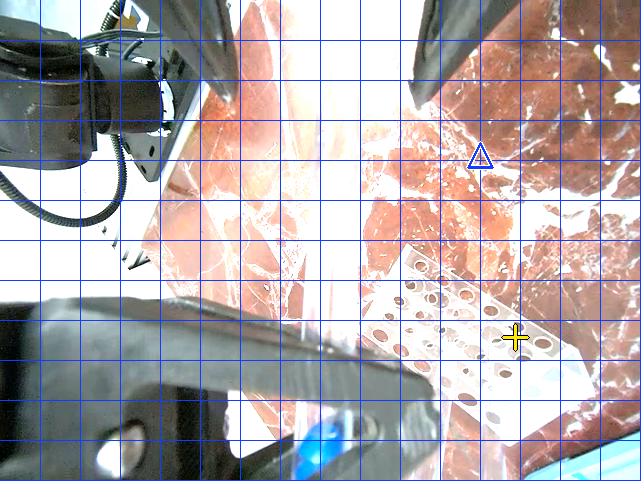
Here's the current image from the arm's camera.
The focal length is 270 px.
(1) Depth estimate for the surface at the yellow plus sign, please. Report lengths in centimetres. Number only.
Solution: 19.8
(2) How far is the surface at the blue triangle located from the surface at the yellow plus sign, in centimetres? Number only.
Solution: 12.9
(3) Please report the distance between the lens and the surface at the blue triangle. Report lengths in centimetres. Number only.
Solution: 17.4
